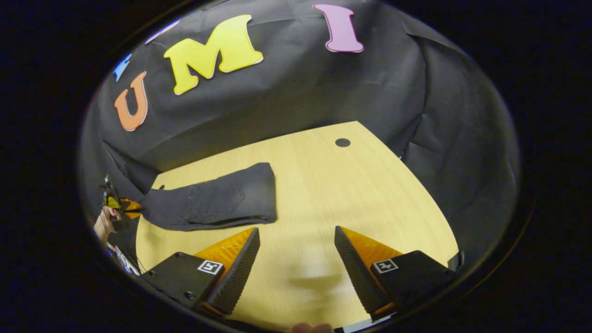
For the wooden table at pixel column 323, row 185 versus the spot at column 227, row 146, the deeper object is the spot at column 227, row 146.
For the spot at column 264, row 74 versus the spot at column 279, row 240, the deeper object is the spot at column 264, row 74.
For the spot at column 260, row 65 versus the spot at column 300, row 116, the deeper object is the spot at column 300, row 116.
For the spot at column 306, row 155 versus the spot at column 171, row 153, the deeper object is the spot at column 171, row 153.
The actual distance between the spot at column 260, row 65 and the wooden table at pixel column 323, row 185 is close to 0.45m.
The actual distance between the spot at column 306, row 155 and the spot at column 300, row 116 is close to 0.17m.
